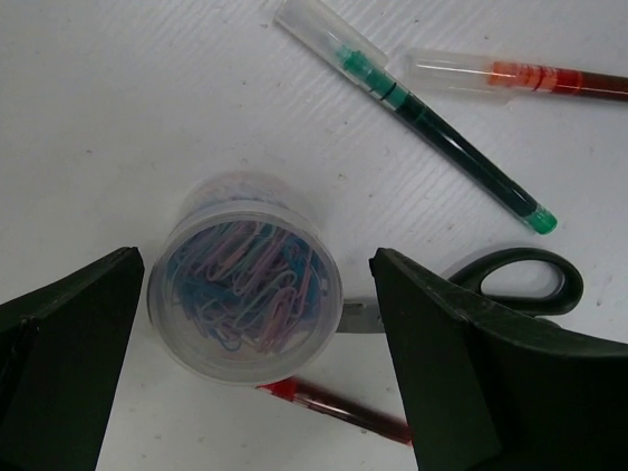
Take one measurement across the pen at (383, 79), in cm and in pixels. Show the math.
Physical size ~ 13.9 cm
Opposite edges: (285, 0), (555, 219)
Size in pixels = sqrt((555 - 285)**2 + (219 - 0)**2) = 348 px
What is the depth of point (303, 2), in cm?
15.3
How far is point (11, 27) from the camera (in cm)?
15.0
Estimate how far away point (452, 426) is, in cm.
8.6
